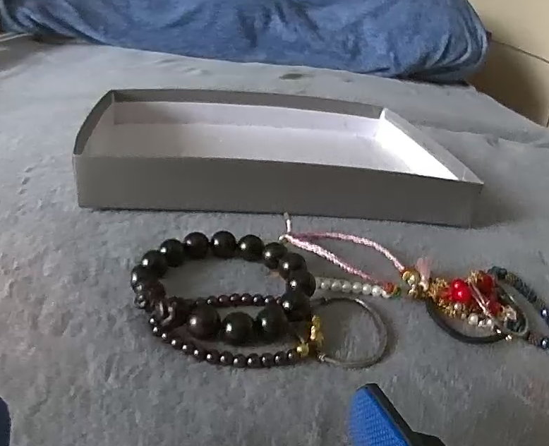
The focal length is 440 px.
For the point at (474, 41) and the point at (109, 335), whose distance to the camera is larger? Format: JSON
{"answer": "point at (474, 41)"}

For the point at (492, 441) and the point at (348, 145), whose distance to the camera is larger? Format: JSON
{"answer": "point at (348, 145)"}

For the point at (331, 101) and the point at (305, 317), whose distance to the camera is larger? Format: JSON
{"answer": "point at (331, 101)"}

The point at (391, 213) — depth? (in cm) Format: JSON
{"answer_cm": 30}

